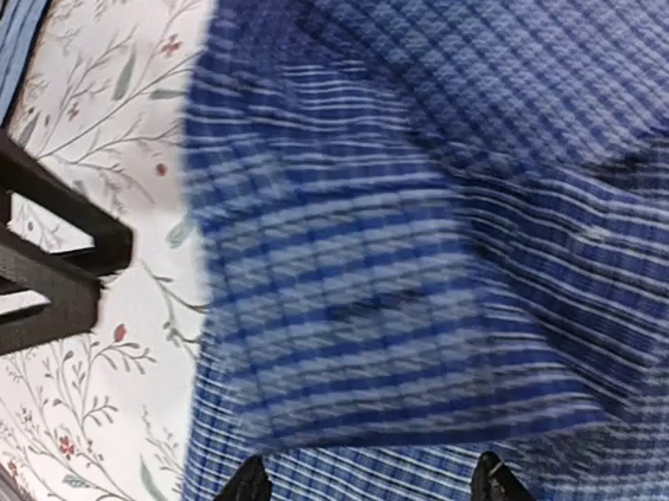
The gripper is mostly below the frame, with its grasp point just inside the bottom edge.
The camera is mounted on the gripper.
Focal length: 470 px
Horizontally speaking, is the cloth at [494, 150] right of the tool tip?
yep
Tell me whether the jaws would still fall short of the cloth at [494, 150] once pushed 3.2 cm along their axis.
yep
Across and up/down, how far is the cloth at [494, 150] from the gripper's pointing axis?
right: 4.0 cm / up: 5.0 cm
